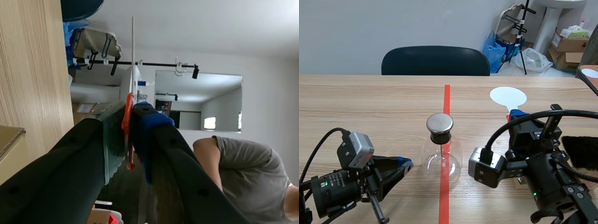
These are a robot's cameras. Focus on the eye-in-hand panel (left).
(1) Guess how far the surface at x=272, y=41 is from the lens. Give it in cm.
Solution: Maybe 213.2 cm.
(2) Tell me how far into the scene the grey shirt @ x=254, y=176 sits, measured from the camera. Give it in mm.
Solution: Its depth is about 808 mm.
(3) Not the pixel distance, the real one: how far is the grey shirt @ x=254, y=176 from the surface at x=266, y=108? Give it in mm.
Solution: Just about 1888 mm.
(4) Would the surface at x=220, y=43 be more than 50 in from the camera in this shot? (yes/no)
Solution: Yes
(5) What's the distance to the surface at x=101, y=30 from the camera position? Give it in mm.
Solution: The surface at x=101, y=30 sits about 1974 mm away.
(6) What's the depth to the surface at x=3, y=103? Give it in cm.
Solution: Roughly 31.1 cm from the viewpoint.
